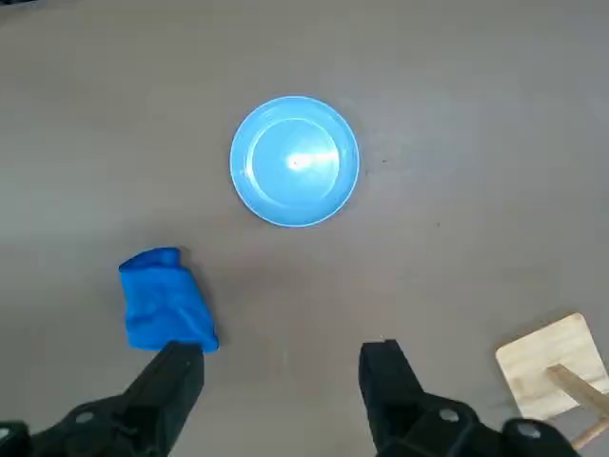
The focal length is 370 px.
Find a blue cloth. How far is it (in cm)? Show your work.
Position in the image: (167, 311)
Edges: (127, 307), (202, 297)
Size in pixels = √((202 - 127)² + (307 - 297)²) = 76 px
Physical size ≈ 11.9 cm
Distance = focal length · physical size / size in pixels = 370 · 11.9 / 76 = 57.9 cm
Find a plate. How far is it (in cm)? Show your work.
Position in the image: (295, 154)
Edges: (294, 96), (294, 226)
Size in pixels = 226 - 96 = 130 px
Physical size ≈ 19.7 cm
Distance = focal length · physical size / size in pixels = 370 · 19.7 / 130 = 56.1 cm
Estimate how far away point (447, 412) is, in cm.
8.8
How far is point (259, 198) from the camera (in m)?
0.58
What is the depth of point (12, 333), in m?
0.63
